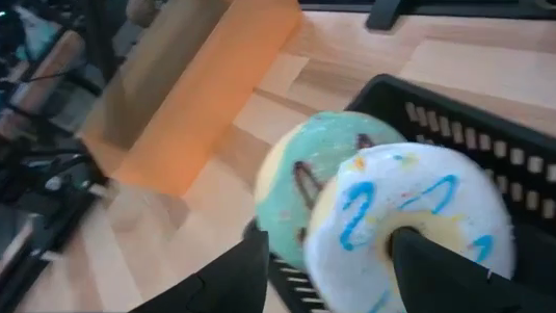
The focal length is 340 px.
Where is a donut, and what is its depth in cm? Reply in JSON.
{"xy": [414, 185], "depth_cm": 12.0}
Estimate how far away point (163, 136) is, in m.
0.305
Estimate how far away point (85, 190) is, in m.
0.447
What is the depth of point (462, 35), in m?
0.223
